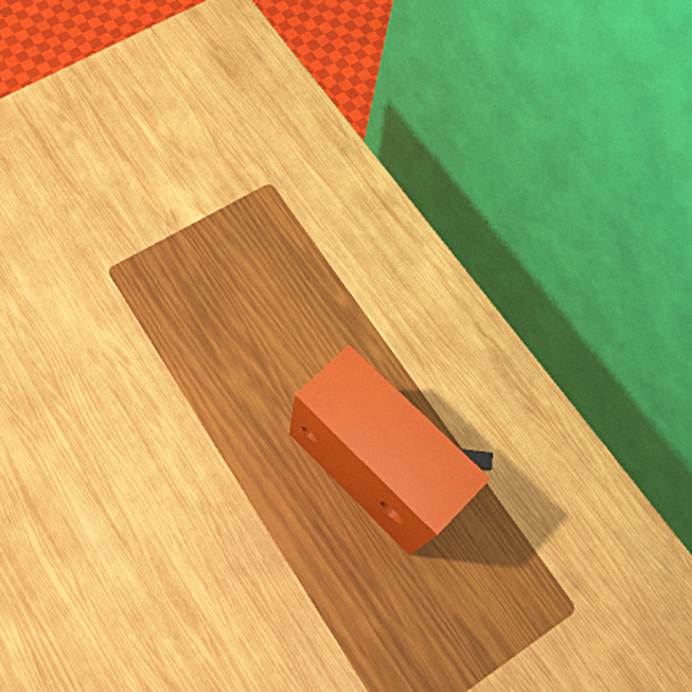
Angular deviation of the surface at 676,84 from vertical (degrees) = 0 degrees
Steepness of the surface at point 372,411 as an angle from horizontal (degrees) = 0 degrees
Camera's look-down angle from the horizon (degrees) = 68 degrees
